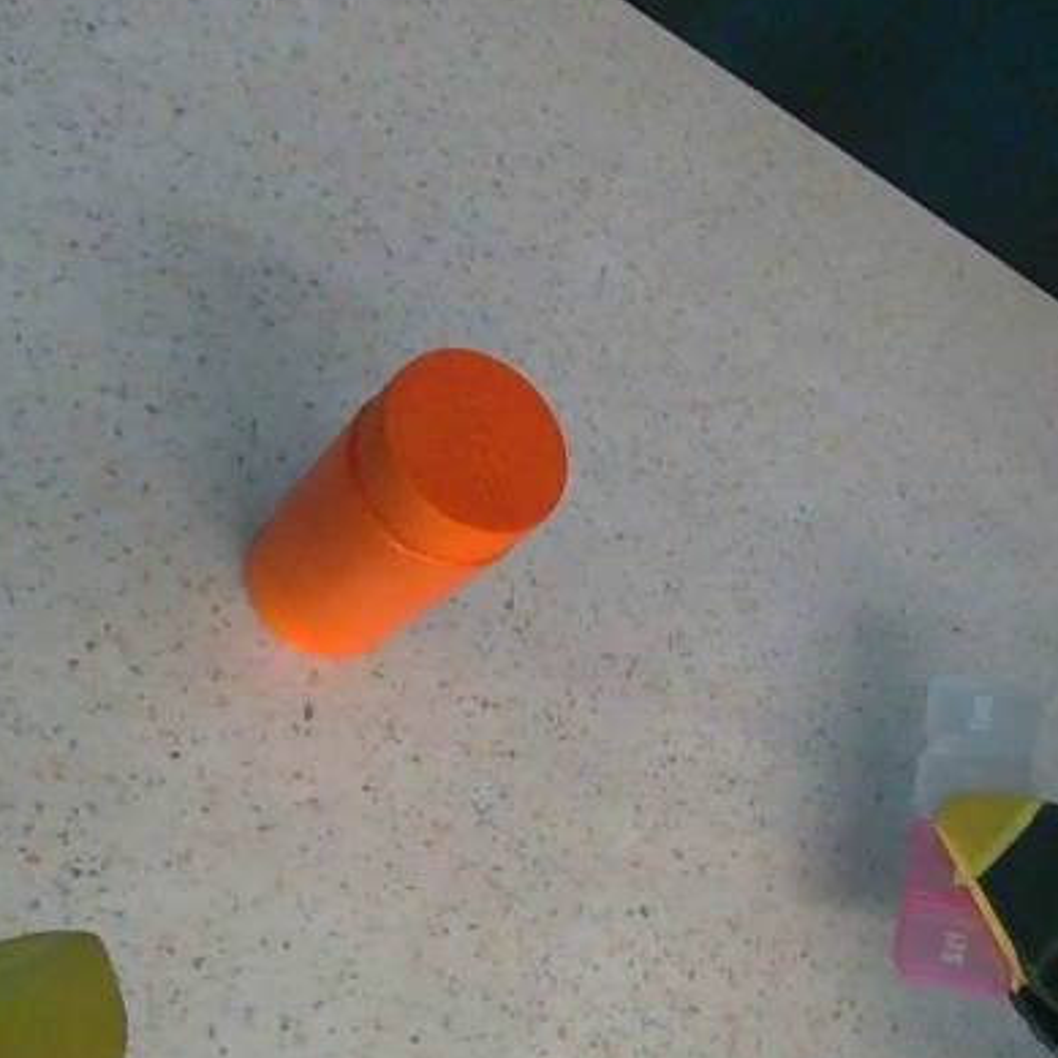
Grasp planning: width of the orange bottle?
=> 47 mm
